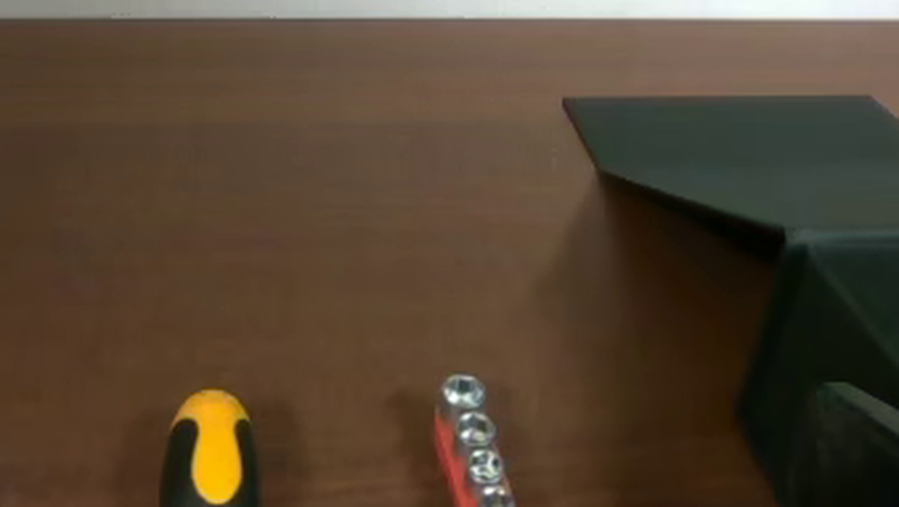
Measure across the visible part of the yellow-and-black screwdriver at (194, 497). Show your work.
Physical size ≈ 2.9 cm
Opposite edges: (160, 497), (258, 497)
Size in the image = 258 - 160 = 98 px
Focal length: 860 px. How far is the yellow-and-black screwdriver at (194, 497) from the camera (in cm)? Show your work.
Distance = focal length · physical size / size in the image = 860 · 2.9 / 98 = 25.4 cm
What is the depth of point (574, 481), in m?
0.300
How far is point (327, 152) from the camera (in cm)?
48.2
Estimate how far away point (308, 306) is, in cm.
37.2
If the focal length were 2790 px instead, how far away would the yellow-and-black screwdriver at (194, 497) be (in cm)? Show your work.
Distance = focal length · physical size / size in the image = 2790 · 2.9 / 98 = 82.6 cm
